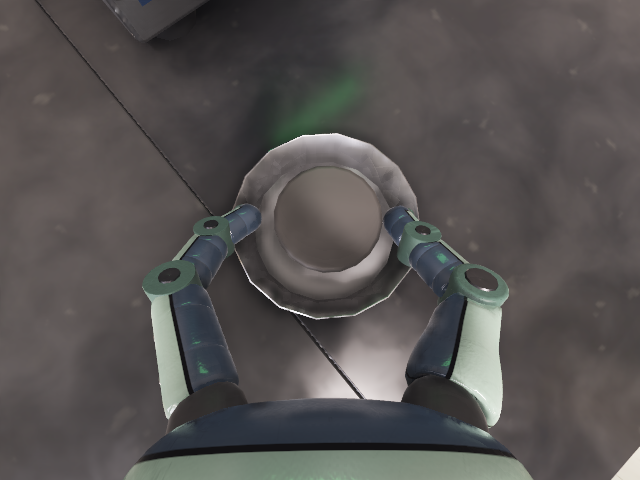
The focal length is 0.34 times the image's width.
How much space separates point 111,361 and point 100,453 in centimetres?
3.6

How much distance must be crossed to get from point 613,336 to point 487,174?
0.10m

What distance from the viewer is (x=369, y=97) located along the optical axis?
0.12m

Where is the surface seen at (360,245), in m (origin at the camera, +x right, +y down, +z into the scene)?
(0.014, 0.002, 0.085)

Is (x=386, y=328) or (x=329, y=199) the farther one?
(x=386, y=328)

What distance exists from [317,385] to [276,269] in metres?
0.05

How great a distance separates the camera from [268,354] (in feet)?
0.35

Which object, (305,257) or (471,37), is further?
(471,37)

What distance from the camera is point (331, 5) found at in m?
0.13

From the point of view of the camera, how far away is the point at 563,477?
0.342 ft

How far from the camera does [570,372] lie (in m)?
0.11

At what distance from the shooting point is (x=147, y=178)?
0.11m

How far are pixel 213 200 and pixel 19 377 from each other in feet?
0.36

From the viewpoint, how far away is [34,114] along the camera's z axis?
11.6cm

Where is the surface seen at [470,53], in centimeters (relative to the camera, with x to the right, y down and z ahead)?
(8.0, -9.9, 12.7)

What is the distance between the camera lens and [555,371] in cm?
11.0

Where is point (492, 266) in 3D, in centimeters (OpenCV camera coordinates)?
(8.2, 1.3, 11.4)

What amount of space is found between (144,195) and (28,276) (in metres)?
0.06

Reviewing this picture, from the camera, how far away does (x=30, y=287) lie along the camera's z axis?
10.6 cm

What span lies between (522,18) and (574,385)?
18.8 cm

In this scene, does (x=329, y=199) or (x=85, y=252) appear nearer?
(x=329, y=199)

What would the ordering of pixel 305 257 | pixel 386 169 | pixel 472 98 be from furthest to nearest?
pixel 472 98
pixel 386 169
pixel 305 257

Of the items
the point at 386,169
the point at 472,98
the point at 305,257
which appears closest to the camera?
the point at 305,257
